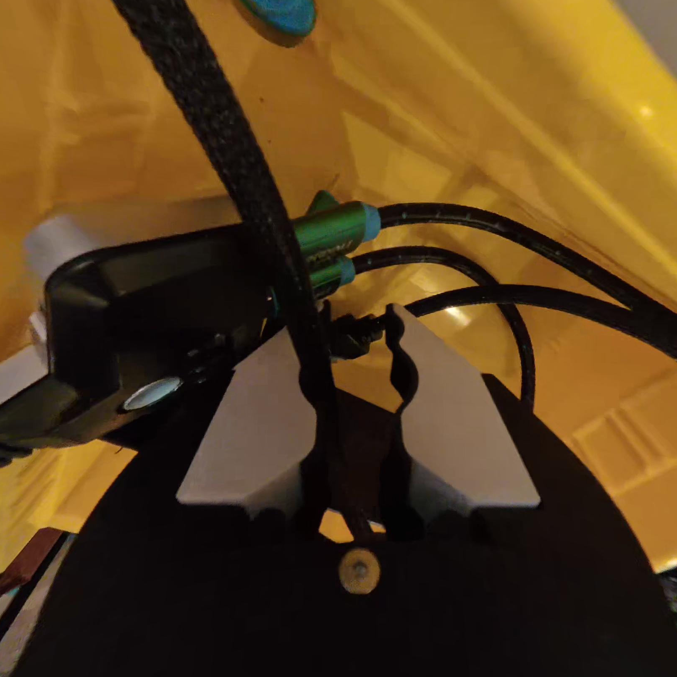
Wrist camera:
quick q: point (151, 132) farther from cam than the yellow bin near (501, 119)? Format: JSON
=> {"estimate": true}
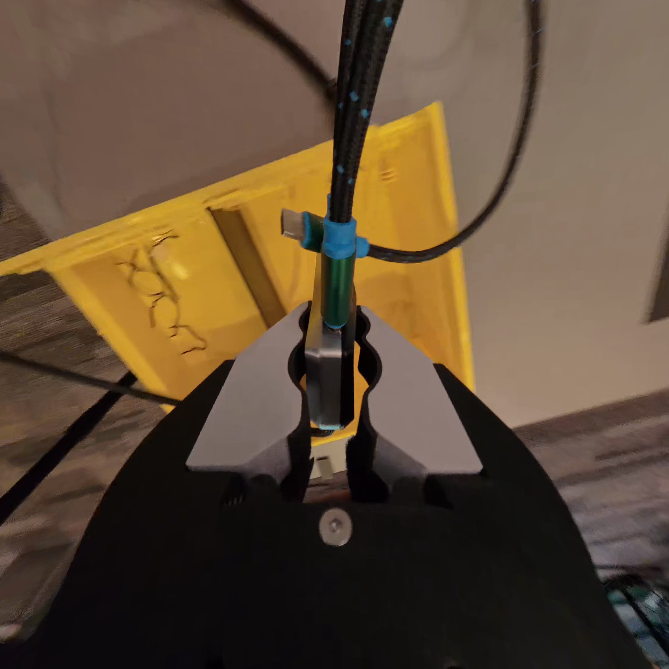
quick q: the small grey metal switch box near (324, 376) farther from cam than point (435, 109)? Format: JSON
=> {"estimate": false}
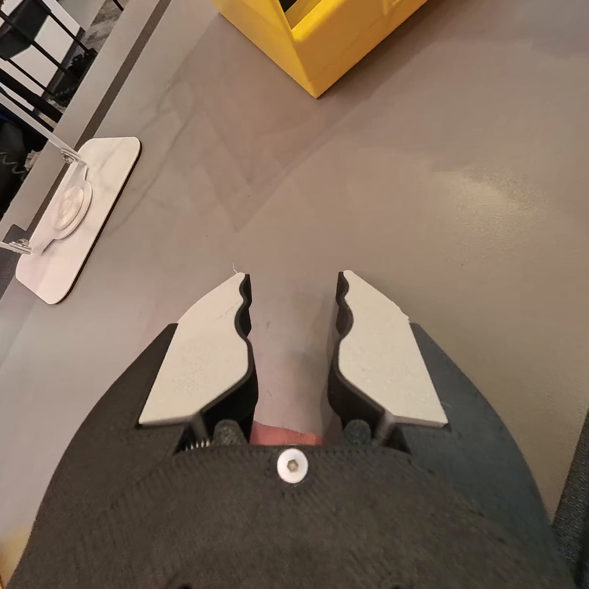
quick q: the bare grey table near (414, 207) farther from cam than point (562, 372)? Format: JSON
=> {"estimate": true}
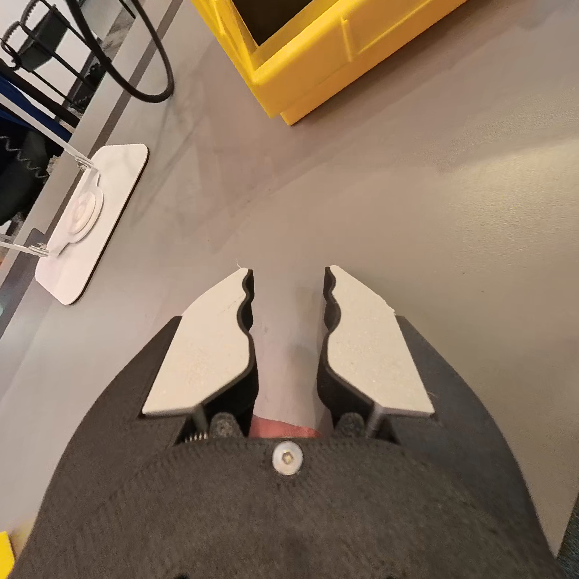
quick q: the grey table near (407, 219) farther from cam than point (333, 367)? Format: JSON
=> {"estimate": true}
